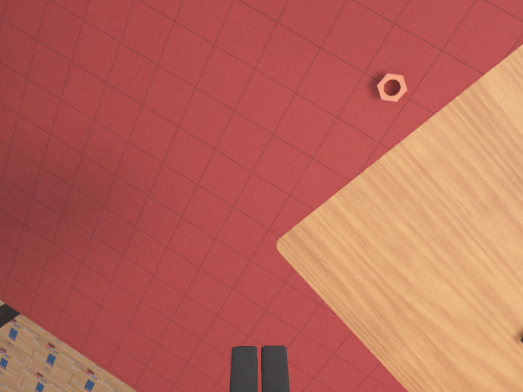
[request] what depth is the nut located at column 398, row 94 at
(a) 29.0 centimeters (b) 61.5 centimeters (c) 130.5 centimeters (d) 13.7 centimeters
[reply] (a) 29.0 centimeters
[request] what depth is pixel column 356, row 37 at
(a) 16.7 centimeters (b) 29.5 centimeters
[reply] (b) 29.5 centimeters
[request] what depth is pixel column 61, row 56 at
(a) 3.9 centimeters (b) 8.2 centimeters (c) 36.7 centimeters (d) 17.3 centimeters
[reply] (c) 36.7 centimeters
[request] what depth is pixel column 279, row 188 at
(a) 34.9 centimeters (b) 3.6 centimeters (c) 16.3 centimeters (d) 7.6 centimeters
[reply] (a) 34.9 centimeters
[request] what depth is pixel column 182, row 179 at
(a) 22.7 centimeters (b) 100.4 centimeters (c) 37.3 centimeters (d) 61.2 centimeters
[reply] (c) 37.3 centimeters
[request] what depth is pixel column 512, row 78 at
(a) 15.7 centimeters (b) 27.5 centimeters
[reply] (b) 27.5 centimeters
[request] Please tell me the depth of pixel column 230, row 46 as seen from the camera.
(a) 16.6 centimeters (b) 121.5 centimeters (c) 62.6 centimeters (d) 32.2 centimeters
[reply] (d) 32.2 centimeters
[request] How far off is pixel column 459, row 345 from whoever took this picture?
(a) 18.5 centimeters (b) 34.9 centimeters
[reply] (b) 34.9 centimeters
